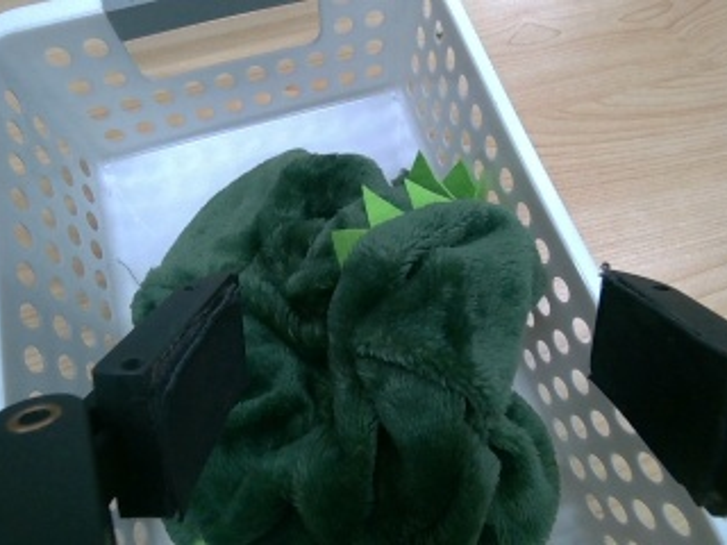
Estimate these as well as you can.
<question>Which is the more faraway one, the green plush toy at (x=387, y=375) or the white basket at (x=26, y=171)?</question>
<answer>the white basket</answer>
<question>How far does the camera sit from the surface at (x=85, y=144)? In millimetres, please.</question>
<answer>221 mm</answer>
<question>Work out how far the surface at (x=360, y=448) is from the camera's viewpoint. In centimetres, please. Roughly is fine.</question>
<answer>12 cm</answer>
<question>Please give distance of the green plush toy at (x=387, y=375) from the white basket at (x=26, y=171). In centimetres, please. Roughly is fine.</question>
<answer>15 cm</answer>
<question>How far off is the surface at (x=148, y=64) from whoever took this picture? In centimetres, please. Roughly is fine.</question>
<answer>22 cm</answer>
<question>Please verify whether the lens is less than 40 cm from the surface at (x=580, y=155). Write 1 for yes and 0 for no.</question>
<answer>1</answer>
